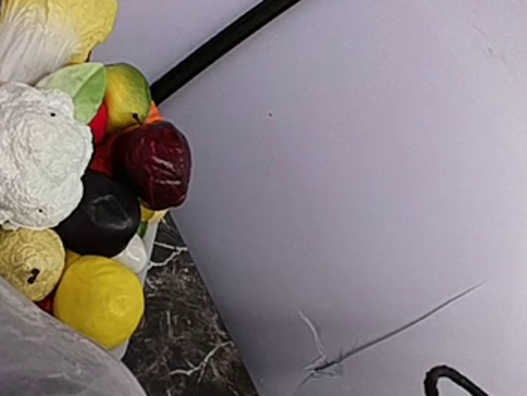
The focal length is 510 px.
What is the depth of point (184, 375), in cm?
68.6
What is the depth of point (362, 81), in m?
0.801
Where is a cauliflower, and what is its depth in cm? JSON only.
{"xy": [20, 150], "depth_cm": 32.6}
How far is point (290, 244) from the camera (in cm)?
87.4
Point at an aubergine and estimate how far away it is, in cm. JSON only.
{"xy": [102, 224], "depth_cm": 41.9}
